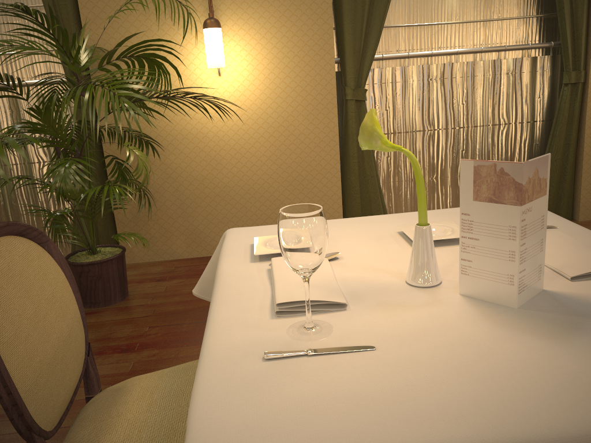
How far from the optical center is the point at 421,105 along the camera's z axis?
3.84 m

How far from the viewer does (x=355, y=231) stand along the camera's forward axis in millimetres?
1510

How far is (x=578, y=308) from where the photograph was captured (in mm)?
933

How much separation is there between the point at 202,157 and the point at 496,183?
114 inches

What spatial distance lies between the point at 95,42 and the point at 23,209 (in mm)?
1354

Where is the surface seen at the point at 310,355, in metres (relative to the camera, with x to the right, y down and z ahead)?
(0.03, 0.22, 0.84)

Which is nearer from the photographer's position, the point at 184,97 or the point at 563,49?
the point at 184,97

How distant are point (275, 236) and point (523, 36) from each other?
3263 millimetres

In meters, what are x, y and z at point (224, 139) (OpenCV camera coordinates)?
(-0.50, -0.57, 3.60)

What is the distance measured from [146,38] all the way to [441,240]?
2.75 metres

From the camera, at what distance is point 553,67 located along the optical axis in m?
3.84

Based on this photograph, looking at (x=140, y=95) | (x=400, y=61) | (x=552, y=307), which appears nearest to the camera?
(x=552, y=307)

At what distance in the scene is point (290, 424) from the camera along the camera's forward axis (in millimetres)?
676

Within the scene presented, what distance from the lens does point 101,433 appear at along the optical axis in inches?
43.8

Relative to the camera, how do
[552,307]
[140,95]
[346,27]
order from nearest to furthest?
1. [552,307]
2. [140,95]
3. [346,27]

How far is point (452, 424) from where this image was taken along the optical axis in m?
0.65

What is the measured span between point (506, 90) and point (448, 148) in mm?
599

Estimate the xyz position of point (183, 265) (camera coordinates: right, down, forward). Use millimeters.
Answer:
(-798, 314, 3640)

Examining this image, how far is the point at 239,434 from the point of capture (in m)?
0.66

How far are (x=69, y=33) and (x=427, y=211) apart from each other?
2.83 meters

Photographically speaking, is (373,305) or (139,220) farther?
(139,220)

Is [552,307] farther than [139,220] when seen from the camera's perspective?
No

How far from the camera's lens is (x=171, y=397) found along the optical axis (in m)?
1.20
